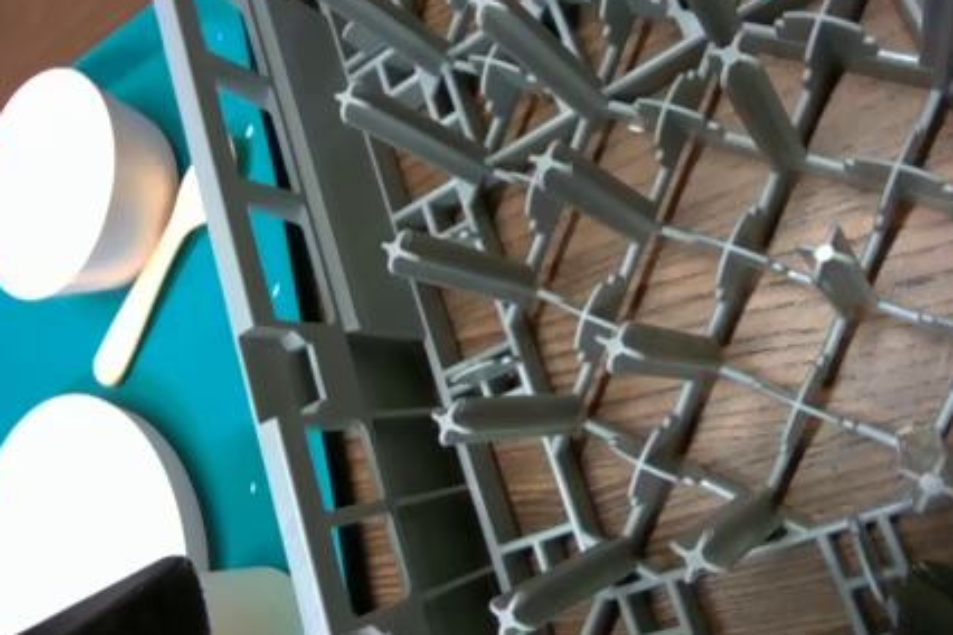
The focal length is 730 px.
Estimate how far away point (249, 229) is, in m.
0.235
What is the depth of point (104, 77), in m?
0.425
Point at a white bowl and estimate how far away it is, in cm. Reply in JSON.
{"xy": [74, 193], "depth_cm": 35.9}
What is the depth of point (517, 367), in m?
0.275
